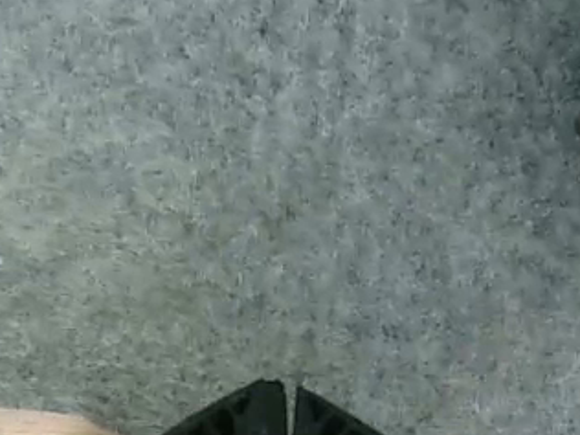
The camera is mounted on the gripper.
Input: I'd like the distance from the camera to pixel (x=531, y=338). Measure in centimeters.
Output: The depth is 21.8 centimeters.
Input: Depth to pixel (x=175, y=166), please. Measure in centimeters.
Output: Pixel (x=175, y=166) sits about 20.8 centimeters away.
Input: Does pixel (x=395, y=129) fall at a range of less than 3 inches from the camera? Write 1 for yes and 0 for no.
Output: 0
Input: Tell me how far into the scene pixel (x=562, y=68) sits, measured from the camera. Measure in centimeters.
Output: Close to 20.8 centimeters.
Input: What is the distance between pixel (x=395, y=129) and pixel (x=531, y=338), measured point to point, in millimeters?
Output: Around 68 millimeters.
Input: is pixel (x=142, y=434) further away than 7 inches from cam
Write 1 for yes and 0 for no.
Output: 1
